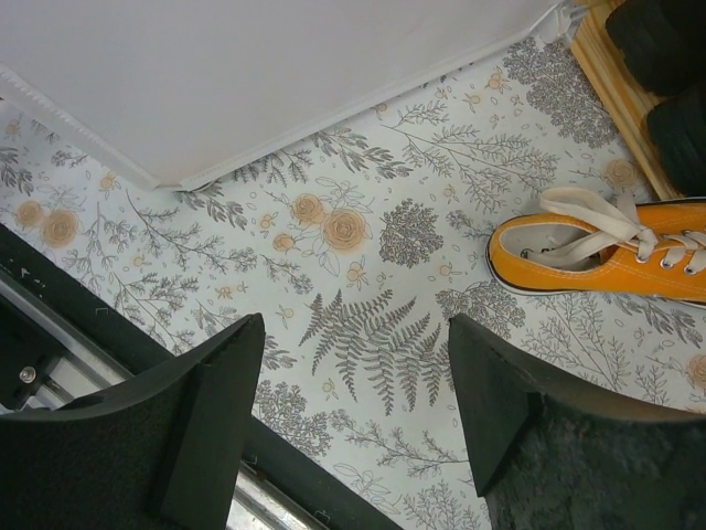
Out of the black shoe located at x=660, y=33 and the orange shoe located at x=589, y=245, the TCP is closer to the orange shoe.
